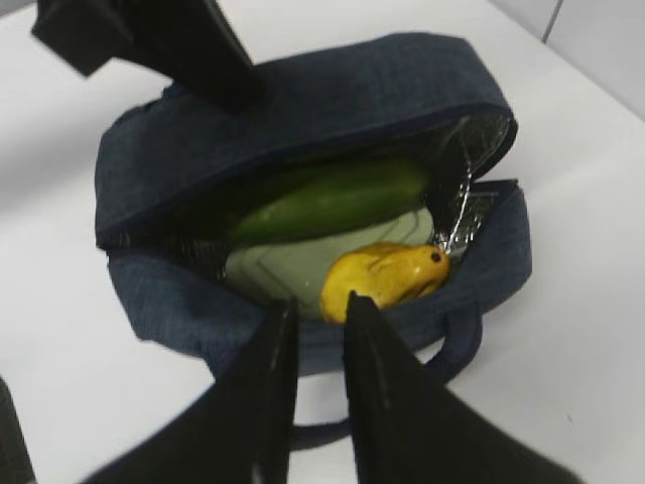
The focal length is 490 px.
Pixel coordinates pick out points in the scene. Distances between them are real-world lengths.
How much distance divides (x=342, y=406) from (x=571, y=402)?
16.0 centimetres

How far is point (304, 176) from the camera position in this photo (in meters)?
0.307

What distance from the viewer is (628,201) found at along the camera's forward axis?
42.2cm

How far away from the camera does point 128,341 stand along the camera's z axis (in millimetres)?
394

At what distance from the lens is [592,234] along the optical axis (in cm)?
40.8

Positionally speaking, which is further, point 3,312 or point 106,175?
point 3,312

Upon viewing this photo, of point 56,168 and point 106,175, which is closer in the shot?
point 106,175

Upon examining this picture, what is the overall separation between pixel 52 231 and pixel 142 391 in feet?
0.581

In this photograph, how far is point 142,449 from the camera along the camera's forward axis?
6.3cm

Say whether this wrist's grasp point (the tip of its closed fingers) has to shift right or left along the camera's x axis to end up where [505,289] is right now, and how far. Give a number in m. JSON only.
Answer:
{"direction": "right", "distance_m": 0.093}

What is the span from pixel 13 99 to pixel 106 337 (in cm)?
30.4

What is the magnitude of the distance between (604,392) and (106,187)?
13.75 inches

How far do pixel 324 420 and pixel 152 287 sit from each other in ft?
0.587

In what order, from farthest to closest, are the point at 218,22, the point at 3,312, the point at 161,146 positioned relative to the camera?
the point at 3,312 > the point at 161,146 > the point at 218,22

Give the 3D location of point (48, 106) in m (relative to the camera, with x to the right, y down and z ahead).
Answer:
(-0.289, -0.122, 0.522)

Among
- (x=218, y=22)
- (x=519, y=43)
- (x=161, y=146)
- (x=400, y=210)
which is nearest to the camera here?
(x=218, y=22)

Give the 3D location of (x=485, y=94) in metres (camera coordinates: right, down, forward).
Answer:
(0.079, -0.063, 0.244)

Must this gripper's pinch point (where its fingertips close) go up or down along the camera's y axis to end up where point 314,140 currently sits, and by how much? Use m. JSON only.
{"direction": "up", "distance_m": 0.063}

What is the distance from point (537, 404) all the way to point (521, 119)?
0.858ft

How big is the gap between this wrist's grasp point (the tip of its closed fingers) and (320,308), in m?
0.190

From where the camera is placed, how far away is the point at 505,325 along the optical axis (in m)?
0.377

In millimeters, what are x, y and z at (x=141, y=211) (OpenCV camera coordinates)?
(-87, -6, 235)

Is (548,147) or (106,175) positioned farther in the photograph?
(548,147)

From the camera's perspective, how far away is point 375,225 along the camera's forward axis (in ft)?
1.071

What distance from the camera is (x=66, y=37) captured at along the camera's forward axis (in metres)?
0.156

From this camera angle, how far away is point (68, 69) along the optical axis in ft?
1.797

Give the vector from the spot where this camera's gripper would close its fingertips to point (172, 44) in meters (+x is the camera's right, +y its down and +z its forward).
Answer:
(-0.052, -0.088, 0.053)
